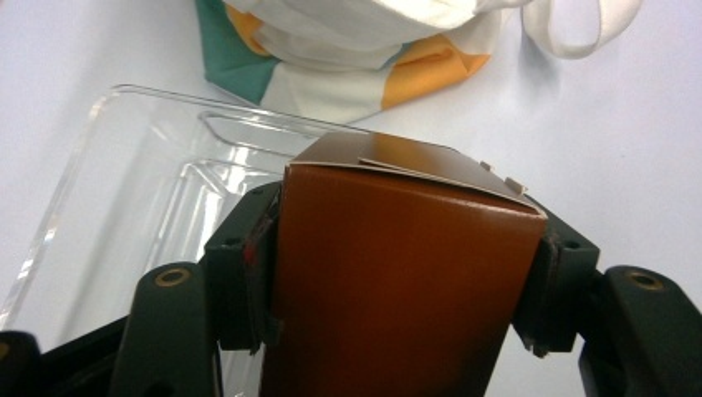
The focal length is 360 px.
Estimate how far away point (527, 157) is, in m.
0.227
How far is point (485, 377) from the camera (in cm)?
8.2
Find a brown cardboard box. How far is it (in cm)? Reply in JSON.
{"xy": [411, 232], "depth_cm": 7.4}
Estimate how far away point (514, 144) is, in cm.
22.9
